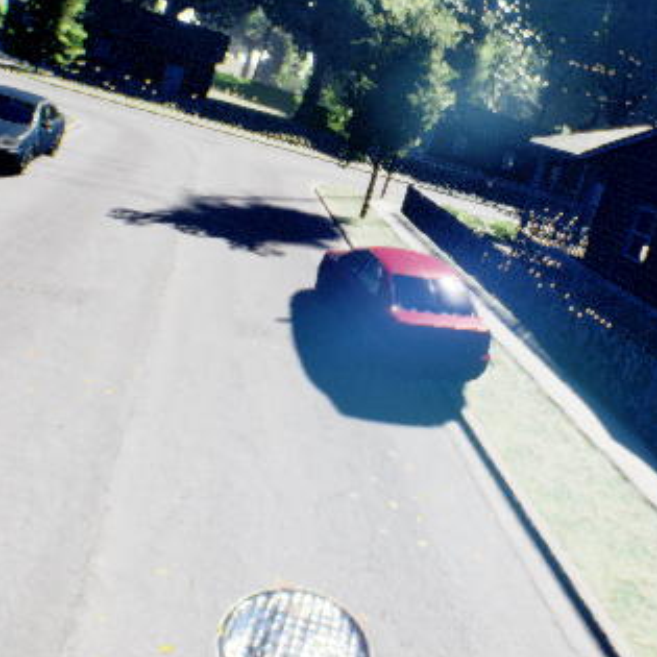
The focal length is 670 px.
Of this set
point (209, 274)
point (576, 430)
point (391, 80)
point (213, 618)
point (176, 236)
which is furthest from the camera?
point (391, 80)

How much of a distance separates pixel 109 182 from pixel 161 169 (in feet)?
12.5

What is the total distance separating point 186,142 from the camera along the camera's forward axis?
95.6 ft

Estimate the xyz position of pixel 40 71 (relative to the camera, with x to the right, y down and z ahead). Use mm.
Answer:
(-16352, -15041, 39900)

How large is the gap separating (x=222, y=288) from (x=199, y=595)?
7.43 meters

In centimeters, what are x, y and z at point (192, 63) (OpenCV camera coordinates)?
(-1016, -2014, 5014)

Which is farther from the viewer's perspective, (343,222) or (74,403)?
(343,222)

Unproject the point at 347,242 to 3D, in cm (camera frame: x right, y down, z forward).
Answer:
(59, -253, 1934)

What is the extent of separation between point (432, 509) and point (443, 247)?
1504 centimetres

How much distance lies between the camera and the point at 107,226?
47.7 feet

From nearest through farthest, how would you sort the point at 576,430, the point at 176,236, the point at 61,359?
the point at 61,359 < the point at 576,430 < the point at 176,236

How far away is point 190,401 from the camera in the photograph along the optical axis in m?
8.69

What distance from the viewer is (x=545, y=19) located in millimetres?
68987

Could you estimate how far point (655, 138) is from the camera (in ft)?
57.1

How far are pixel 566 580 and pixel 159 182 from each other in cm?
1636

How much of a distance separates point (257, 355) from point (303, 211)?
12274 mm

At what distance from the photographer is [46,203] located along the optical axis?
14995 mm

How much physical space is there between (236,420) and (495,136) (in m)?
52.1

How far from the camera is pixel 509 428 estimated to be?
9.93m

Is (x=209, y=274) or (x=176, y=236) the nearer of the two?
(x=209, y=274)

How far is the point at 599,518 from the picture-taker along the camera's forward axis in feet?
26.8

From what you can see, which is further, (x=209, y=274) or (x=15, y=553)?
(x=209, y=274)

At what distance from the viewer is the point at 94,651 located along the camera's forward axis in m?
5.30
